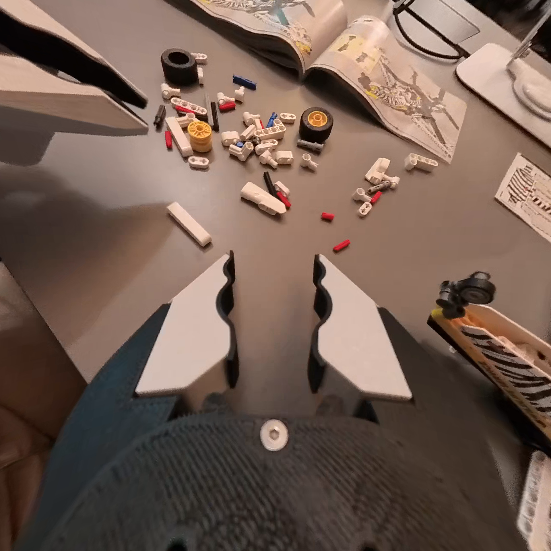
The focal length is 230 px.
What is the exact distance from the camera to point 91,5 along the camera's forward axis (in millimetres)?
227

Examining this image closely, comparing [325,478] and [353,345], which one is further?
[353,345]

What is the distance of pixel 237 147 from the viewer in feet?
0.634

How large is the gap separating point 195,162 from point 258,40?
0.173 m

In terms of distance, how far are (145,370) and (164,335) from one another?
0.013 metres

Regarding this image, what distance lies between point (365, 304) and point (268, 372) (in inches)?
3.21

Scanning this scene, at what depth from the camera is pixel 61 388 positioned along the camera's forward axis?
0.169m

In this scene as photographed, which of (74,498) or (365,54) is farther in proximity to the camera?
(365,54)

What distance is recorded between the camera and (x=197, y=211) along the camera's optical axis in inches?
6.83

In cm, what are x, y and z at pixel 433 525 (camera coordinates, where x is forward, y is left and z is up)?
(3.9, -2.7, -4.2)

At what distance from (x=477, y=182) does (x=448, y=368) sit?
8.11 inches

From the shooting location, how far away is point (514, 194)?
0.251 meters

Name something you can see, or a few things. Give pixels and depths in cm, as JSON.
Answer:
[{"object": "open instruction booklet", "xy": [372, 68], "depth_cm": 25.0}, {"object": "long white tile", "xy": [188, 223], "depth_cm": 16.1}, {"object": "sticker sheet", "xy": [527, 197], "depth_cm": 25.4}, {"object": "monitor stand", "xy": [506, 74], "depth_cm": 34.0}, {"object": "bare black tyre", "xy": [178, 67], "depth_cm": 20.1}, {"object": "white curved panel", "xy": [262, 198], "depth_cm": 18.0}]

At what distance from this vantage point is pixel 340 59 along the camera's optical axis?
0.779 feet

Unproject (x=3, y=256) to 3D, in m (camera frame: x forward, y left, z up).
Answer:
(0.139, 0.163, 0.011)

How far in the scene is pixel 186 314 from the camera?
8.7 cm

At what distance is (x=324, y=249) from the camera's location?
0.183m

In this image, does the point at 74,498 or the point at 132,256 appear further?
the point at 132,256
